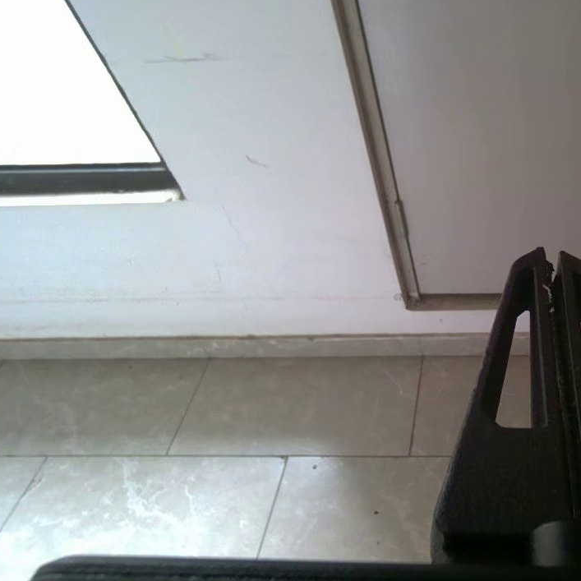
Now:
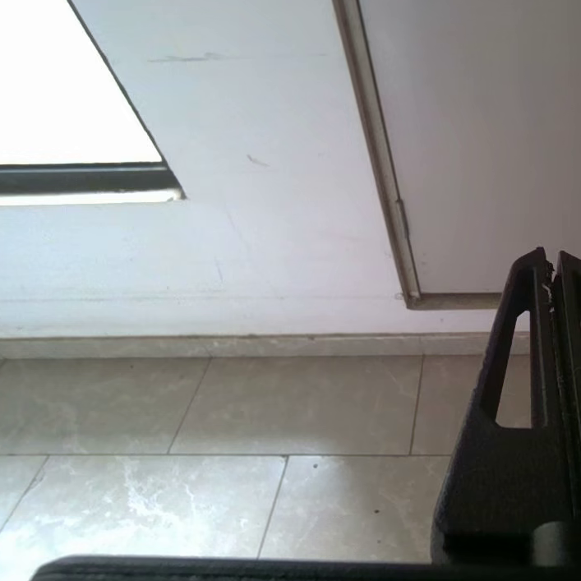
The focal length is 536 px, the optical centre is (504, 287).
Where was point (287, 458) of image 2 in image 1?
[286, 460]
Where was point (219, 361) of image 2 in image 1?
[218, 362]
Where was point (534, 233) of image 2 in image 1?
[533, 235]
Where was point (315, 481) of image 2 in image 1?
[314, 483]
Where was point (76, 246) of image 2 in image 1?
[74, 246]
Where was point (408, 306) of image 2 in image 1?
[408, 306]
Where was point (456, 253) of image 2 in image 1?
[455, 254]
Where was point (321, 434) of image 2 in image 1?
[320, 435]
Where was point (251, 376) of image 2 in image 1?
[250, 377]
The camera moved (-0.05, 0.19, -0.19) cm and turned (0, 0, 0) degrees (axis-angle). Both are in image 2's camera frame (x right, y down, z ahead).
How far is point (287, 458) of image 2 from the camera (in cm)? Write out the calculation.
Match in image 1: (286, 460)
Lens distortion: small
Corrected for the turn = (286, 460) rotated by (0, 0, 0) degrees = (286, 460)
Parallax in y = 460 - 458 = 2 px, too small to triangulate
Depth by eye ≈ 125.4 cm
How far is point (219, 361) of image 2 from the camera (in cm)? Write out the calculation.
Match in image 1: (218, 362)
Lens distortion: small
Corrected for the turn = (218, 362) rotated by (0, 0, 0) degrees = (218, 362)
Parallax in x = 218 - 219 = -1 px, too small to triangulate
Depth by eye ≈ 144.8 cm
